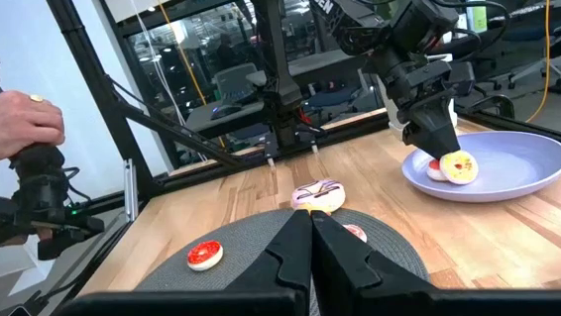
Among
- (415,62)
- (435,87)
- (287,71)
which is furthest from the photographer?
(287,71)

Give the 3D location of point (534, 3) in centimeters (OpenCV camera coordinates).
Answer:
(180.9, -110.1, 230.1)

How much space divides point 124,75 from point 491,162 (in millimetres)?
3566

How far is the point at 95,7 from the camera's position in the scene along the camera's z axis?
10.363ft

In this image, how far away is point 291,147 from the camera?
761 millimetres

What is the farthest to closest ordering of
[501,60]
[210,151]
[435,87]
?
1. [501,60]
2. [210,151]
3. [435,87]

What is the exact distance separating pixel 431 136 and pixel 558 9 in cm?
262.4

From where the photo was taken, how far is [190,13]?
3406mm

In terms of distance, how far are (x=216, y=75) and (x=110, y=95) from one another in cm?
296.1

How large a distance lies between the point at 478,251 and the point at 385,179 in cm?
21.1

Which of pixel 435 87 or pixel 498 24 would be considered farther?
pixel 498 24

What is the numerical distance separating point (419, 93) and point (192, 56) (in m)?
3.436

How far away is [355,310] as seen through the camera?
6.0cm

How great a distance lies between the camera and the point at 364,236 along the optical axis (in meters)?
0.391

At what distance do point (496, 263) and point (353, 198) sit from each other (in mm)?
220

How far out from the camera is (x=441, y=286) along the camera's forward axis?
0.953 feet

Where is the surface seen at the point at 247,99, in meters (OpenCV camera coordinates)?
(-0.129, -0.227, 1.266)

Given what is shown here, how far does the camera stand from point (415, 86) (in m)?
0.429

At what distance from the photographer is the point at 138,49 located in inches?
135.03

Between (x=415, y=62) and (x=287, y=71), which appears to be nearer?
(x=415, y=62)

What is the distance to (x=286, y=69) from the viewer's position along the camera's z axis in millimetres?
696

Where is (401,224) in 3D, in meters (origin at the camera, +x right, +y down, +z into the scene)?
(0.151, 0.082, 0.397)

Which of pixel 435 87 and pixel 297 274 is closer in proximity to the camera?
pixel 297 274
